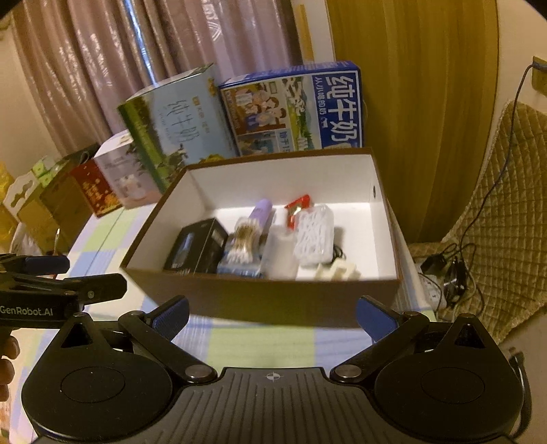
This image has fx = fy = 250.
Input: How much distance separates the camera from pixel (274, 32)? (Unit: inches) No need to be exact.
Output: roughly 39 inches
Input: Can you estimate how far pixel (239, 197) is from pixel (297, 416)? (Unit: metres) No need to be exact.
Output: roughly 0.47 metres
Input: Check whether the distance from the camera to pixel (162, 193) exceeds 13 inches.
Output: yes
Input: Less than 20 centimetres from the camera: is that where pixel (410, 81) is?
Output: no
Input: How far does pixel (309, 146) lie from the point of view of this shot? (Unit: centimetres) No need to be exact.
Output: roughly 53 centimetres
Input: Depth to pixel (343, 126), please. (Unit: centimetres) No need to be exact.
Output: roughly 48 centimetres
